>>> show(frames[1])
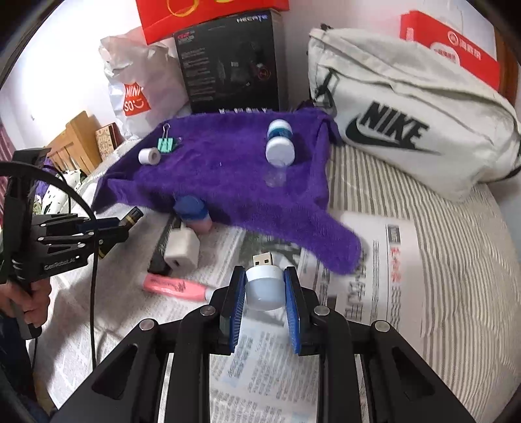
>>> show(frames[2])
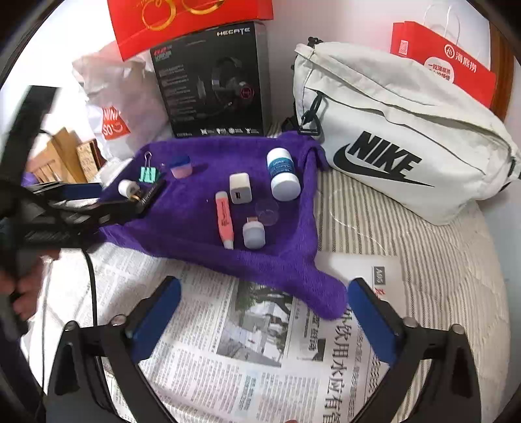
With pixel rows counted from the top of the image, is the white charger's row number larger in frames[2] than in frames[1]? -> no
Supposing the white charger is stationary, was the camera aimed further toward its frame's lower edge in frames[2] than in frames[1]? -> yes
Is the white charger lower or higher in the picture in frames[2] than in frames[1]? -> higher
